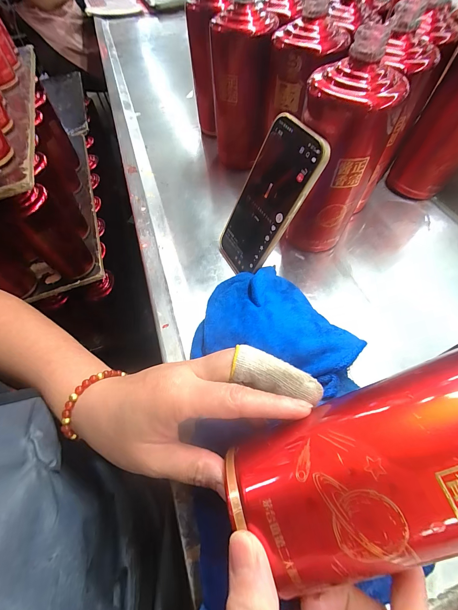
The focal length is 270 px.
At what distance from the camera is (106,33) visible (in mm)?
869

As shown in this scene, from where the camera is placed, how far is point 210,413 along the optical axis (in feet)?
0.537

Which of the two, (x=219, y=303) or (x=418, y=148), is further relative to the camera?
(x=418, y=148)

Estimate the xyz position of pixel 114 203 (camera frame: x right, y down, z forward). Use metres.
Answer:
(-0.449, -0.398, 1.064)

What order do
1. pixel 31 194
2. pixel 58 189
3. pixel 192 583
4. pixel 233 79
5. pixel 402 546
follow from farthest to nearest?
pixel 58 189
pixel 31 194
pixel 233 79
pixel 192 583
pixel 402 546

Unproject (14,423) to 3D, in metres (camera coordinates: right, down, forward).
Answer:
(-0.135, 0.075, 0.172)

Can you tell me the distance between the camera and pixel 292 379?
17.6cm

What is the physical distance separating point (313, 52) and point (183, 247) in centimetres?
25.0

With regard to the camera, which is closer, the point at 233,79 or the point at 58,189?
the point at 233,79

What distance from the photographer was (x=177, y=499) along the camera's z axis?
8.14 inches

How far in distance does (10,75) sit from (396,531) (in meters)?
0.840

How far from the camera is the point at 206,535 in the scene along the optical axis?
0.187m

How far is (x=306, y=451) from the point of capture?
143 millimetres

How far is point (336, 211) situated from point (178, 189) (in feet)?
0.841

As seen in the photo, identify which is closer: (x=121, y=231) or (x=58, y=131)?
(x=58, y=131)

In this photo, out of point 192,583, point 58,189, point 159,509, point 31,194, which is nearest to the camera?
point 192,583

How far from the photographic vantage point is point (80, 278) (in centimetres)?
56.0

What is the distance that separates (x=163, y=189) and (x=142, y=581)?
1.543ft

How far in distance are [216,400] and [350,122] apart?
0.802 ft

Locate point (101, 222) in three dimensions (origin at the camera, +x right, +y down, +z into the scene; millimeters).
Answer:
(-337, -217, 717)

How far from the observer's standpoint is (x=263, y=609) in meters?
0.111

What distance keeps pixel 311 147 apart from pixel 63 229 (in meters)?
0.432

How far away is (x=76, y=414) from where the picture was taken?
0.197 m
